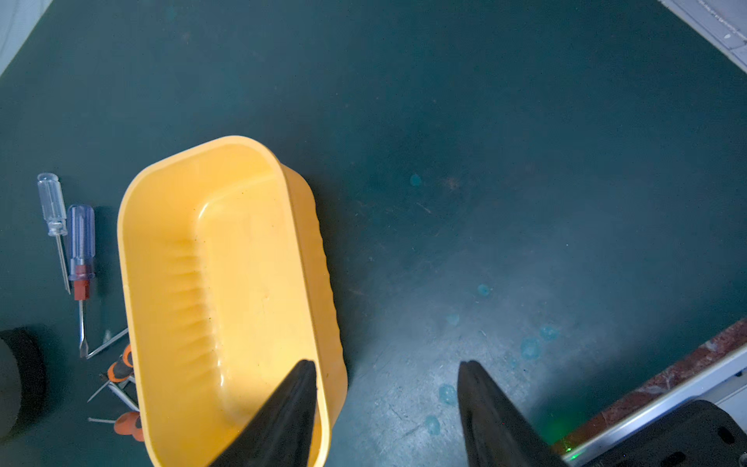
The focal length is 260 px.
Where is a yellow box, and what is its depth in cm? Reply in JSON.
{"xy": [229, 304], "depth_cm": 27.2}
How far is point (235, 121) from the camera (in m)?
0.287
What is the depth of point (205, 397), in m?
0.251
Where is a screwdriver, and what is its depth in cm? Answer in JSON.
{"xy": [79, 211], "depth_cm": 31.5}
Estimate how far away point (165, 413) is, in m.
0.224
